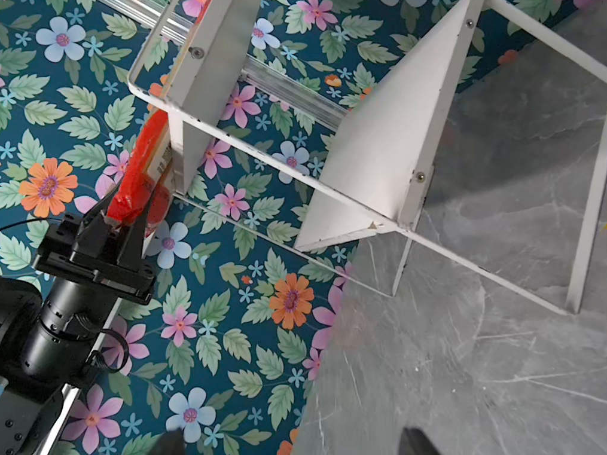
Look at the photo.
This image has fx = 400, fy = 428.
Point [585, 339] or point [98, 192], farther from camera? point [98, 192]
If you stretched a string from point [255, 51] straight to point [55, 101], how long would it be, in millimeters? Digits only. 401
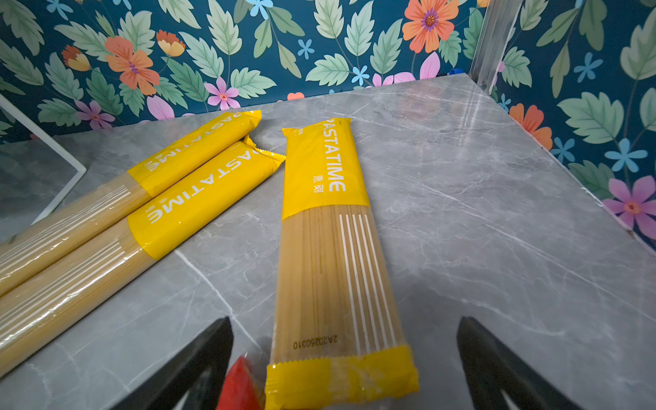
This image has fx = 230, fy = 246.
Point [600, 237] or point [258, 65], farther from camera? point [258, 65]
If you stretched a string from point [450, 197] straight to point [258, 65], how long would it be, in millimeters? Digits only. 369
